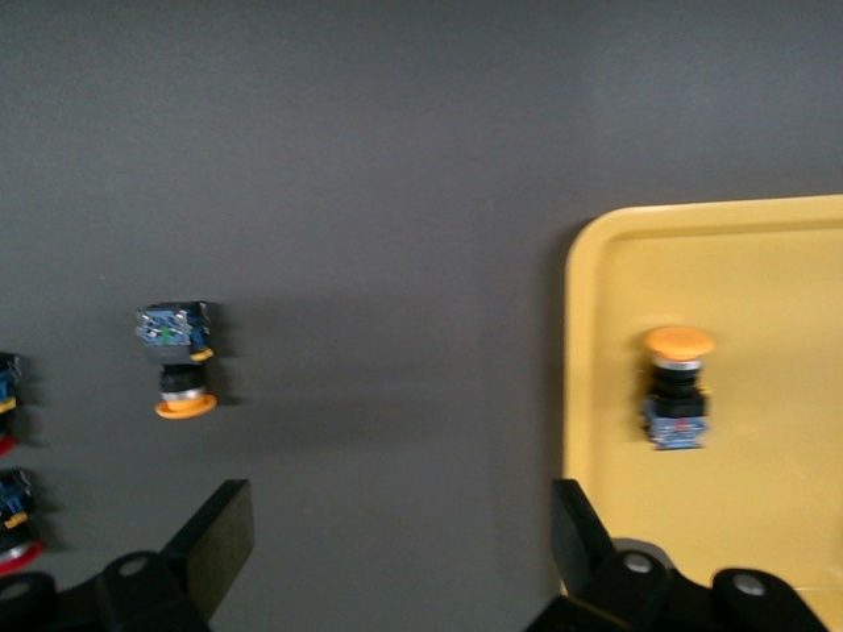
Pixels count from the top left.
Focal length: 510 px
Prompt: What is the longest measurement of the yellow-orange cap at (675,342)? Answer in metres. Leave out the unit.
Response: 0.041

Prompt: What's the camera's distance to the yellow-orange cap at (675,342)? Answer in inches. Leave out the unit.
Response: 12.8

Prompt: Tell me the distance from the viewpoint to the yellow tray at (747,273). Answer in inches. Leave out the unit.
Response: 13.2

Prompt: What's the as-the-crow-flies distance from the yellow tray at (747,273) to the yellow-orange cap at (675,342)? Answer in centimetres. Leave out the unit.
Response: 7.0

